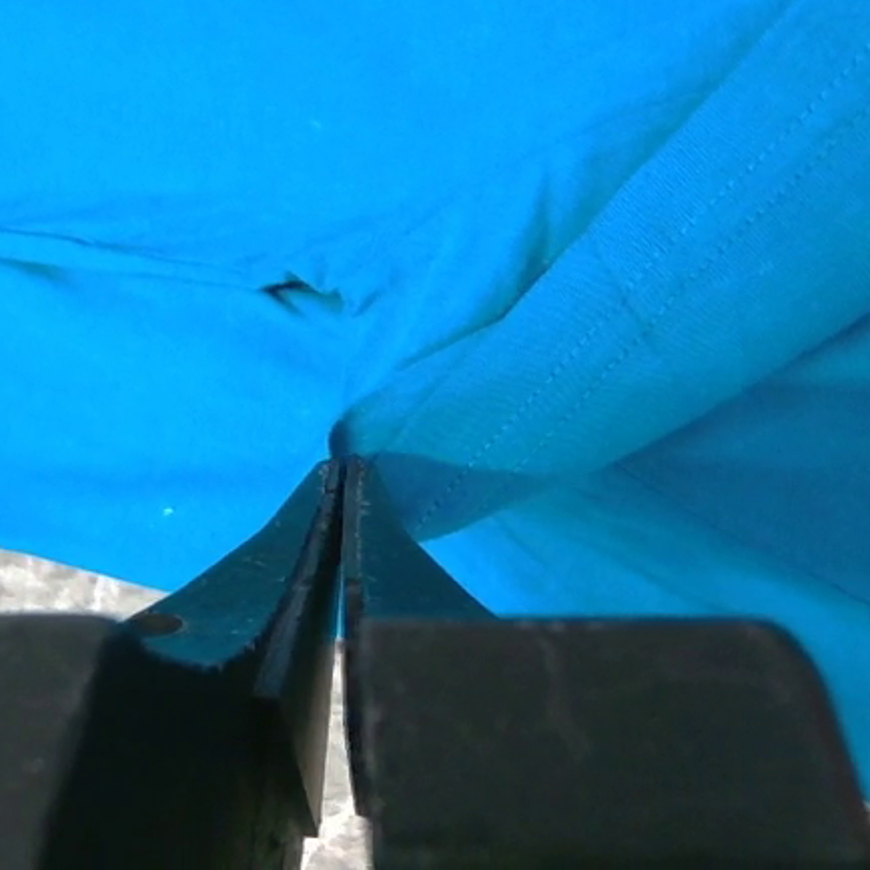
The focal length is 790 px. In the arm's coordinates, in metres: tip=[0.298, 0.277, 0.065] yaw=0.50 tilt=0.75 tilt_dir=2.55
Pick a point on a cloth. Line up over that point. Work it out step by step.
Cloth: pixel (582, 217)
Where the gripper would land: (387, 452)
Gap right in the image ~ 0.034 m
Gap up in the image ~ 0.048 m
Image right, in the arm's axes = (cos(yaw), sin(yaw)) = (cos(0.50), sin(0.50)) = (0.878, 0.479)
Image up, in the arm's axes = (-sin(yaw), cos(yaw)) = (-0.479, 0.878)
Move = gap right * image right + gap up * image up = 0.034 * (0.878, 0.479) + 0.048 * (-0.479, 0.878) = (0.007, 0.058) m
Goal = tip + move = (0.298, 0.277) + (0.007, 0.058) = (0.305, 0.335) m
Length of the move = sqrt(0.007**2 + 0.058**2) = 0.058 m
Lined up to begin with (within 0.02 m)? 0.058 >= 0.02, so no
